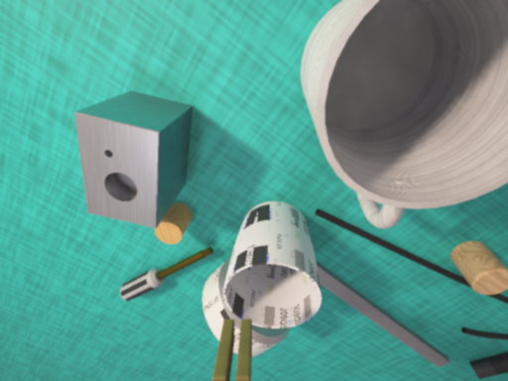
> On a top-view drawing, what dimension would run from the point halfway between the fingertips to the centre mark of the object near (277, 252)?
around 2.8 cm
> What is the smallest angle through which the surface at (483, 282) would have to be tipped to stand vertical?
around 89°
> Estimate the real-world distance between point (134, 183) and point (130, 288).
around 16.7 cm
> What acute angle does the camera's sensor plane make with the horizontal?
around 30°
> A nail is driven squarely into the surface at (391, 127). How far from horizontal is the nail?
around 0°
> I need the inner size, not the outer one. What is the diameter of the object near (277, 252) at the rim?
around 6.6 cm
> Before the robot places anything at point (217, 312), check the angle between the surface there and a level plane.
around 47°
